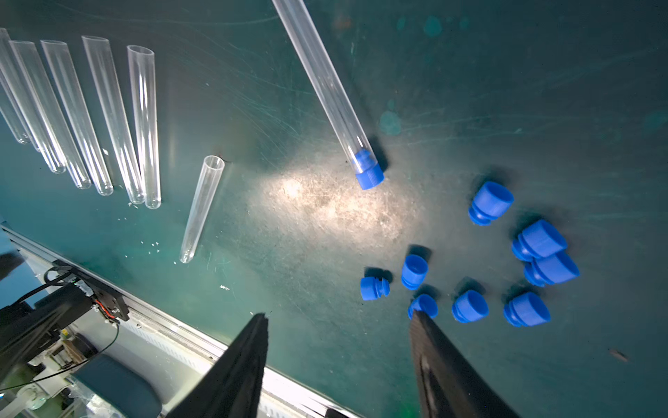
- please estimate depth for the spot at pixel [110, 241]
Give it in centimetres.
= 34.8
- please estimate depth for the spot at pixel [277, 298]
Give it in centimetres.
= 24.9
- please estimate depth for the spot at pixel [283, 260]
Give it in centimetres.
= 22.0
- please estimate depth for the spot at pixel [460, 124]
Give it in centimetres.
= 12.3
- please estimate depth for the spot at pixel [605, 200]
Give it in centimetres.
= 11.4
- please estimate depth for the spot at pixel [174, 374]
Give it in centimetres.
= 49.5
